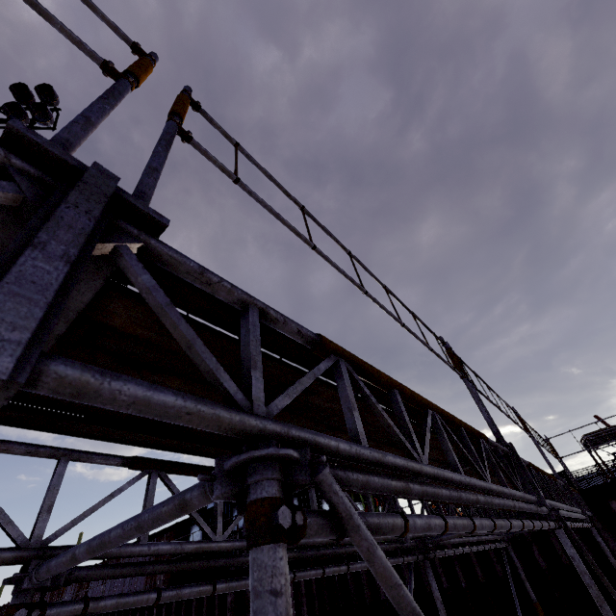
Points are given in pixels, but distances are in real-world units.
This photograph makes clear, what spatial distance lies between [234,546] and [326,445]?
169 cm

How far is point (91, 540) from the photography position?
1.07m

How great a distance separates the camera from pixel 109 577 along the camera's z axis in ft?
5.02

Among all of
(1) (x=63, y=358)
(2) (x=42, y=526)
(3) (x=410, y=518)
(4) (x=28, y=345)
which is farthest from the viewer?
(2) (x=42, y=526)

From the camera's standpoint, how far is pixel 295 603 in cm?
880

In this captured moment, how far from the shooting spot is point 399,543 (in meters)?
3.46

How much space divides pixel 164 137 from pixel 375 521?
1528 mm

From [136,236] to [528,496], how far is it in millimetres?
3485

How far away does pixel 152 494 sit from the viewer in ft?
5.96

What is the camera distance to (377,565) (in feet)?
2.49

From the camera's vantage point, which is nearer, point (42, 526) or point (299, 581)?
point (42, 526)

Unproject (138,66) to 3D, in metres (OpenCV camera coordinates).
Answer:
(-0.75, -1.06, 1.35)

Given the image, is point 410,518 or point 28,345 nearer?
point 28,345

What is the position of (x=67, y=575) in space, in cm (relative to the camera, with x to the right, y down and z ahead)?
(-110, 123, 141)

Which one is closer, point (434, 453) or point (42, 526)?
point (42, 526)

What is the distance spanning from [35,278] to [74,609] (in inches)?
69.9

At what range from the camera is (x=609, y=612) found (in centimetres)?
268

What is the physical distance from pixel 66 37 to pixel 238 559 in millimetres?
2827

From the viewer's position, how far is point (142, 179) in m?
0.95

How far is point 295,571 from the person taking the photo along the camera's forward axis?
2.31 m

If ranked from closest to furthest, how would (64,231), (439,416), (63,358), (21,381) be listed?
(21,381)
(63,358)
(64,231)
(439,416)

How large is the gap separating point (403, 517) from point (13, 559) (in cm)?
161

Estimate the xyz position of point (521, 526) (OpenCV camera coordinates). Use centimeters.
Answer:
(143, 146, 206)
